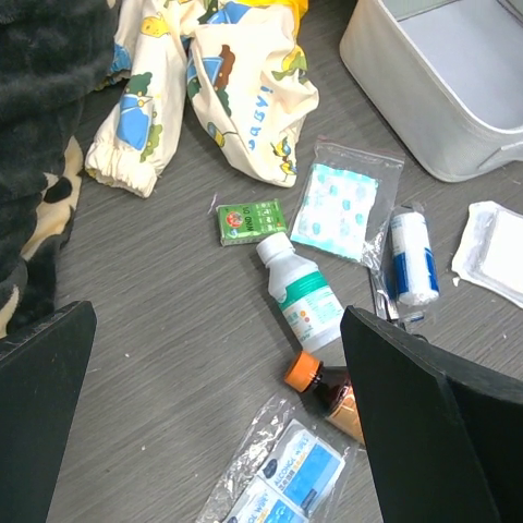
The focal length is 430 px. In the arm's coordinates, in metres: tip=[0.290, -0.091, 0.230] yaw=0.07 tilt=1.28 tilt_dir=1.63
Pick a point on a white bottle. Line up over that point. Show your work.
White bottle: pixel (313, 311)
Where the gripper would land: (204, 387)
Offset right in the image ≈ 0.083 m
Offset up in the image ≈ 0.053 m
Image right, in the arm's axes = (cos(yaw), sin(yaw)) = (cos(0.07), sin(0.07)) = (0.998, 0.070)
Image up, in the arm's axes = (-sin(yaw), cos(yaw)) = (-0.070, 0.998)
Move = offset right × image right + offset up × image up = 0.083 × (0.998, 0.070) + 0.053 × (-0.070, 0.998) = (0.079, 0.059) m
New position = tip + move = (0.290, -0.091) + (0.079, 0.059) = (0.369, -0.032) m
Distance to move = √(0.079² + 0.059²) = 0.099 m
Lined up before moving (within 0.02 m)? 0.099 ≥ 0.02, so no
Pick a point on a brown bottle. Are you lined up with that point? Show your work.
Brown bottle: pixel (307, 376)
Where the gripper would land: (204, 387)
Offset right in the image ≈ 0.078 m
Offset up in the image ≈ 0.005 m
Image right, in the arm's axes = (cos(yaw), sin(yaw)) = (cos(0.07), sin(0.07)) = (0.998, 0.070)
Image up, in the arm's axes = (-sin(yaw), cos(yaw)) = (-0.070, 0.998)
Move = offset right × image right + offset up × image up = 0.078 × (0.998, 0.070) + 0.005 × (-0.070, 0.998) = (0.077, 0.010) m
New position = tip + move = (0.290, -0.091) + (0.077, 0.010) = (0.367, -0.081) m
Distance to move = √(0.077² + 0.010²) = 0.078 m
Lined up (within 0.02 m)? 0.078 ≥ 0.02, so no
